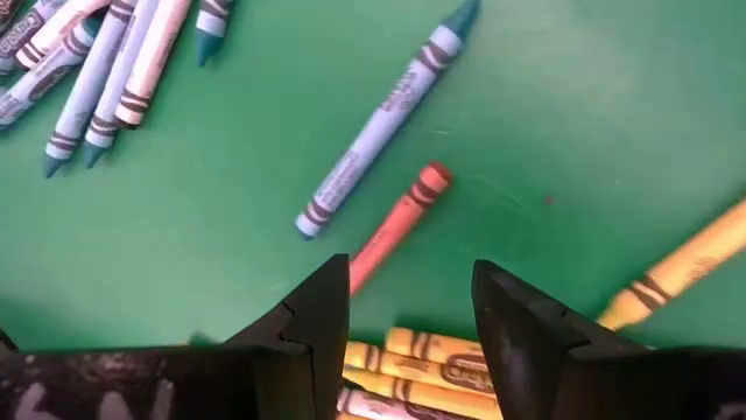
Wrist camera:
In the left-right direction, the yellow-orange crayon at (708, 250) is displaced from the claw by 3 inches right.
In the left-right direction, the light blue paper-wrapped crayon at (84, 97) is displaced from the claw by 5 inches left.
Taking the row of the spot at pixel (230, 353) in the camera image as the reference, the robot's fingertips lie above it.
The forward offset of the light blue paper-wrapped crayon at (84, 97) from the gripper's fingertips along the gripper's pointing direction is 2 inches.
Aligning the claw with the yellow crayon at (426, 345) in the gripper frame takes 0 inches right and 1 inch down.
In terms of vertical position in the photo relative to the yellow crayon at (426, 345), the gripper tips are further up.
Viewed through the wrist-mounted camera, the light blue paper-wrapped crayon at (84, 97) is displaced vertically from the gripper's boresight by 2 inches up.
